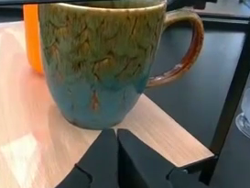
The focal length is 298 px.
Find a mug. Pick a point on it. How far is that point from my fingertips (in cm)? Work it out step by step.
Where the fingertips would meet: at (116, 145), depth ≈ 11.0 cm
Mug: at (101, 53), depth ≈ 21.5 cm
Forward = object depth - fingertip depth = 21.5 - 11.0 = 10.5 cm
Right of the fingertips ≈ -0.2 cm
Down from the fingertips ≈ -4.7 cm
Total distance = √(forward² + right² + down²) = √(10.5² + (-0.2)² + (-4.7)²) = 11.5 cm
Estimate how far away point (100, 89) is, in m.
0.23
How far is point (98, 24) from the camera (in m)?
0.20
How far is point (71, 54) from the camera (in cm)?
22.1
